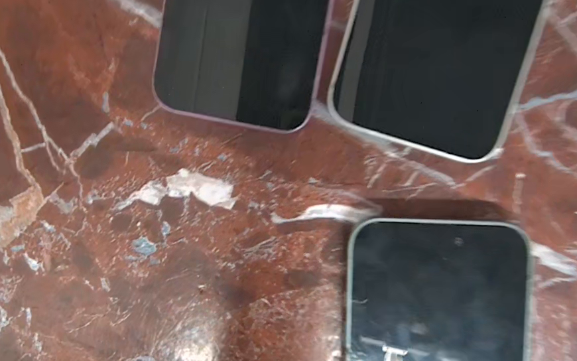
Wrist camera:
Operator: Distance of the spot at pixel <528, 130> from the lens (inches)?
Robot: 7.8
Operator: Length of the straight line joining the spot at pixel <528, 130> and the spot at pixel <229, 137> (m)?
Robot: 0.125
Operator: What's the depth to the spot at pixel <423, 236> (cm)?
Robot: 19.2
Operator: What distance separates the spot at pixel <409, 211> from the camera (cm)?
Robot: 20.1
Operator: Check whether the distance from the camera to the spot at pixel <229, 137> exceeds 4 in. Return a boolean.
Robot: True
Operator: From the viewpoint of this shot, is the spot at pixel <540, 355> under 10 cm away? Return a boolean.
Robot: False
